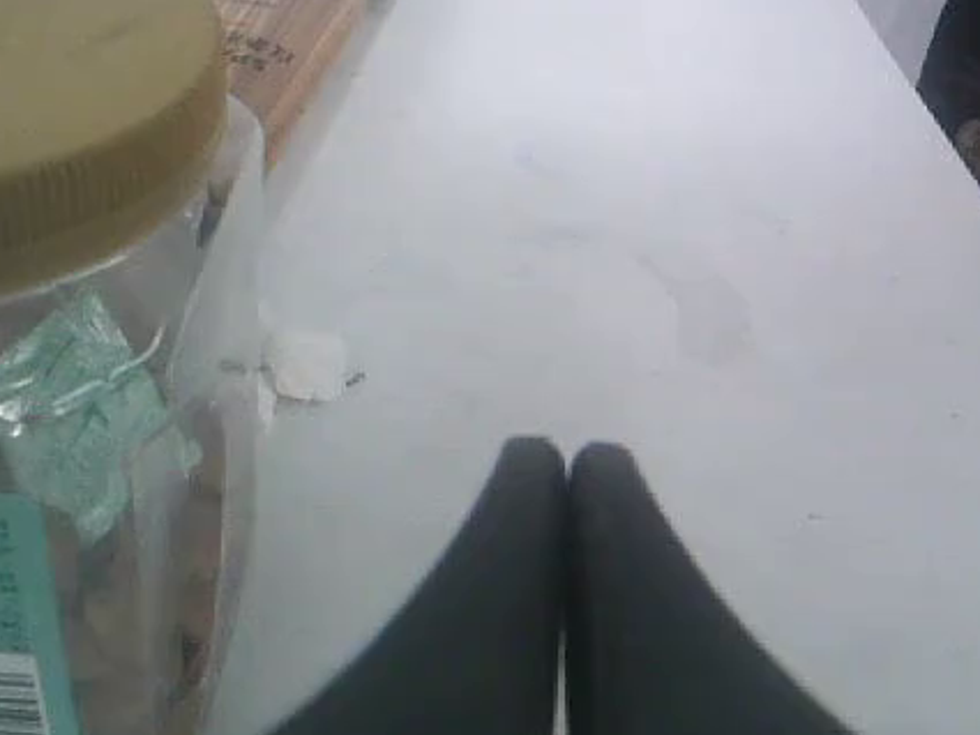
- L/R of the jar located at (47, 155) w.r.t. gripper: Left
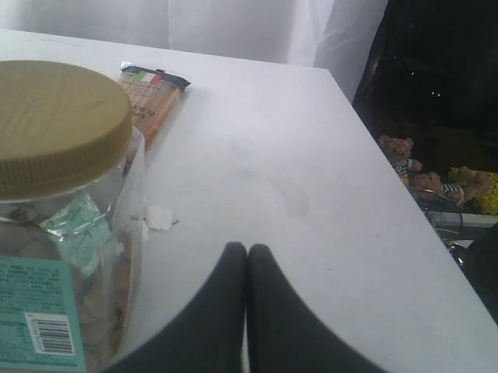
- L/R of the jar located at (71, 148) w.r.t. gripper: Left
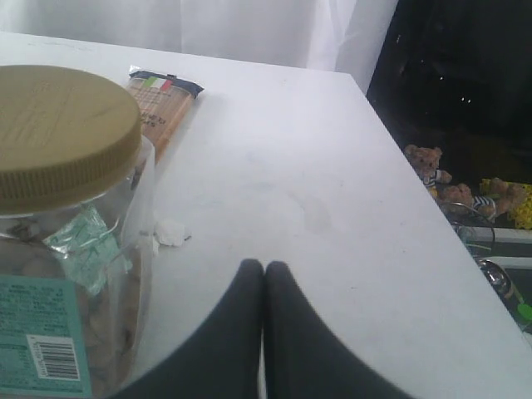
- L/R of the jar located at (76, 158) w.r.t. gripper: Left
